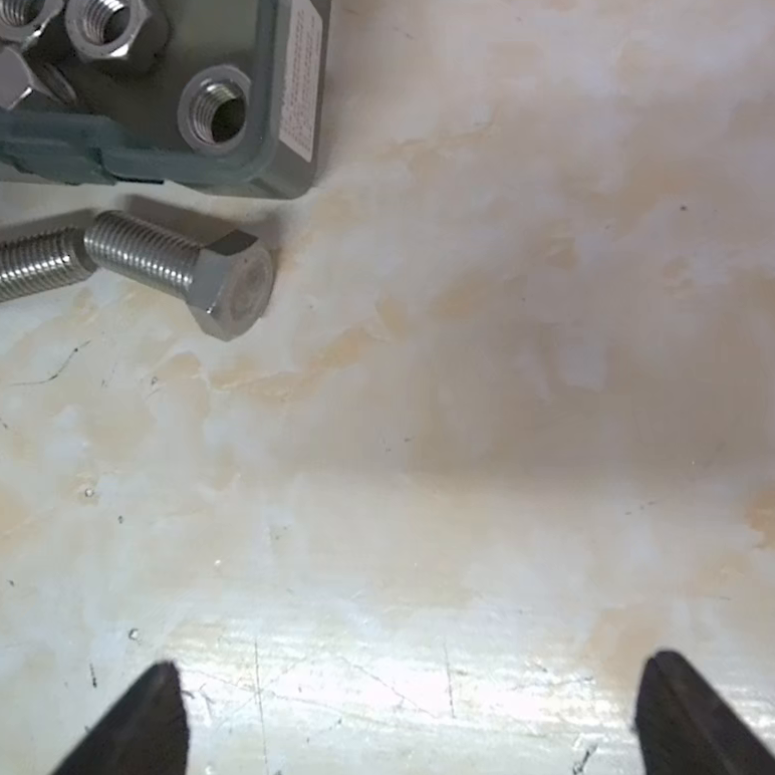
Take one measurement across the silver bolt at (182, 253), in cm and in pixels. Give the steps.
True size ~ 4.9 cm
Endpoints: (114, 211), (265, 306)
Size in the image = sqrt((265 - 114)**2 + (306 - 211)**2) = 178 px
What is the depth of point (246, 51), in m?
0.19
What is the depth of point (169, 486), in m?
0.19
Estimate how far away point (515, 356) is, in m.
0.18
